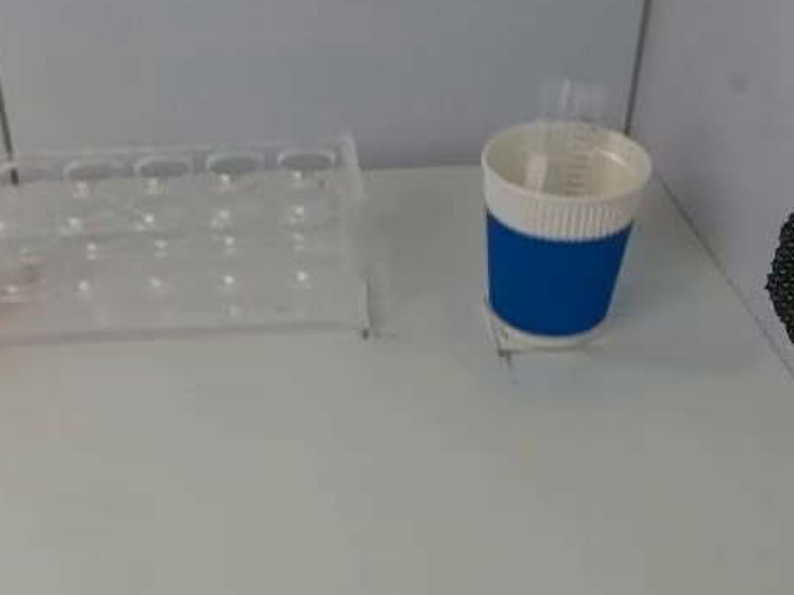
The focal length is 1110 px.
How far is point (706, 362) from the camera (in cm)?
52.7
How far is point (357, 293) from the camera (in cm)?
56.4
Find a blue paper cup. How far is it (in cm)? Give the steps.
Pixel: (561, 226)
Opposite edges: (567, 124), (567, 344)
Span in pixels = 344 - 124 = 220 px
Physical span ≈ 10.6 cm
Distance from the camera = focal length · physical span / span in pixels = 1110 · 10.6 / 220 = 53.5 cm
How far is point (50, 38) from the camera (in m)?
0.661
